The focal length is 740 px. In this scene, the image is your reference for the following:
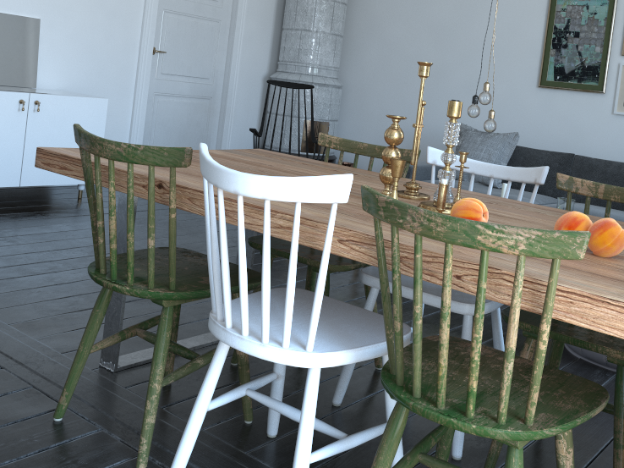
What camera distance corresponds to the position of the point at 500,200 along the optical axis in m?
2.40

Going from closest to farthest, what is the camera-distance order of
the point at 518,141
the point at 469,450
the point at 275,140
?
the point at 469,450 → the point at 518,141 → the point at 275,140

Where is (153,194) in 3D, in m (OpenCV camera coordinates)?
(-0.40, -0.10, 1.89)

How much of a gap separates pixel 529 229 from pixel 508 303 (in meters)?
0.18

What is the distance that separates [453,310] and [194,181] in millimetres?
832

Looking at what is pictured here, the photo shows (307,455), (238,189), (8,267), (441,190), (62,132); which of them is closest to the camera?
(238,189)

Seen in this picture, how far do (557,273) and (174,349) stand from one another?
1.25 metres

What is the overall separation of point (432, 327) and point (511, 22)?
3.75 metres

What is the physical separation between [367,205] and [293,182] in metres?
0.16

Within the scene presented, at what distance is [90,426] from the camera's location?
2204mm

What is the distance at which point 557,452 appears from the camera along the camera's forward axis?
1.69m

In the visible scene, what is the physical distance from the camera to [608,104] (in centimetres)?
577

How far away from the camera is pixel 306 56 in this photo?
6.91 meters

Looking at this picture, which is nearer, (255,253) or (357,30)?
(255,253)

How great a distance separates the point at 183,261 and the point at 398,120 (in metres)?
0.79

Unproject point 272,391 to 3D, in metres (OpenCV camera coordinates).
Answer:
(-0.11, 0.43, 2.19)

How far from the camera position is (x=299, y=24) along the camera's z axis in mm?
6875

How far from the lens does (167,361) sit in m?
2.50

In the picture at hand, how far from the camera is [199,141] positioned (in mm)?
6883

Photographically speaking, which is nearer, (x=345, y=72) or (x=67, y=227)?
(x=67, y=227)

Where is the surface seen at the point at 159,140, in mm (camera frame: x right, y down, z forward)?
(-1331, -817, 6510)

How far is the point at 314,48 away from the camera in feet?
22.6

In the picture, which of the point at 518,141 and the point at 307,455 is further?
the point at 518,141
